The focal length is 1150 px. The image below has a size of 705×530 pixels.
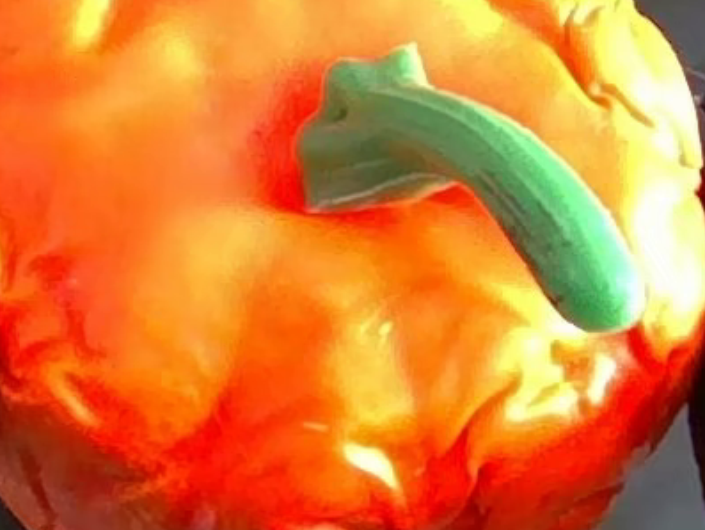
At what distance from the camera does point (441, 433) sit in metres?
0.078

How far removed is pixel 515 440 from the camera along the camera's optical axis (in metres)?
0.080

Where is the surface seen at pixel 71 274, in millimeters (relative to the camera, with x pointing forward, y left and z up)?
(79, 20, -1)

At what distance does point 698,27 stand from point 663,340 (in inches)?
3.73

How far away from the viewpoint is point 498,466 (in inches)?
3.16

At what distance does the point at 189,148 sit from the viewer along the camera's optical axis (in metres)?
0.082

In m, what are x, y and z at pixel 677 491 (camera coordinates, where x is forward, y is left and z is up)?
(0.146, -0.037, -0.026)

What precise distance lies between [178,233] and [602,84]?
34mm

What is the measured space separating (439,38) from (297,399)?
30 mm

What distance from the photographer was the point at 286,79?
85 millimetres

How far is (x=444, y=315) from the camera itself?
8.0 cm

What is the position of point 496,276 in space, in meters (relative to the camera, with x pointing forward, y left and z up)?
(0.081, -0.009, 0.000)

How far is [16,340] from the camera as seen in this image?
7.9 cm

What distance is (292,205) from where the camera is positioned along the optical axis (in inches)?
3.22

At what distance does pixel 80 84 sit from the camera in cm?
8.4
